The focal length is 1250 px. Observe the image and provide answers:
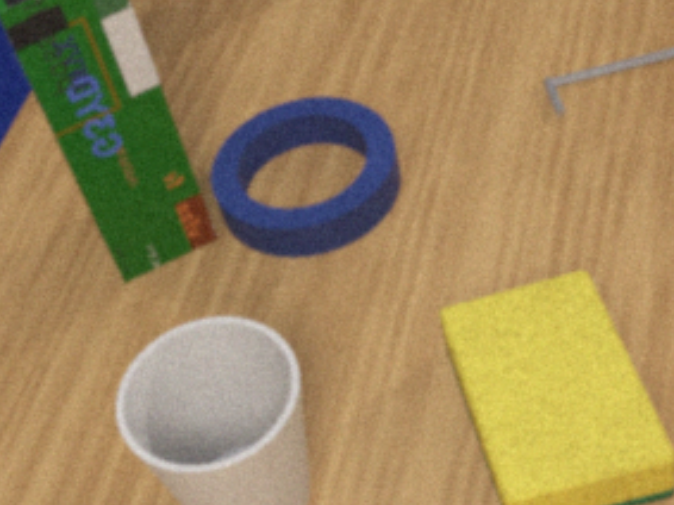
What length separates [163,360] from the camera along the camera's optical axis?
22.40 inches

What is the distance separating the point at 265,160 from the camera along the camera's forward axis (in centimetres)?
75.5

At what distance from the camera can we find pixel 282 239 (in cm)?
69.1

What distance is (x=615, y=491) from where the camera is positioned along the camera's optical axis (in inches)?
21.71

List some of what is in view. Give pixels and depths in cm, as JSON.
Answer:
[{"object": "hex key", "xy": [601, 72], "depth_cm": 75.0}, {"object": "sponge", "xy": [556, 406], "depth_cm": 56.8}]

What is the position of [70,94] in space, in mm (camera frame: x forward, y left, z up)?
(615, 133, 79)

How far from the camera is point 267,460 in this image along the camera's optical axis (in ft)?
1.730

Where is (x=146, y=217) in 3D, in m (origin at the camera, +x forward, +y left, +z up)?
(0.687, 0.106, 0.019)

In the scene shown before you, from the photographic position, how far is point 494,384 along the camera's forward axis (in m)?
0.582

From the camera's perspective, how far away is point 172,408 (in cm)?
58.2

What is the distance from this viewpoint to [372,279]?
68.0 cm
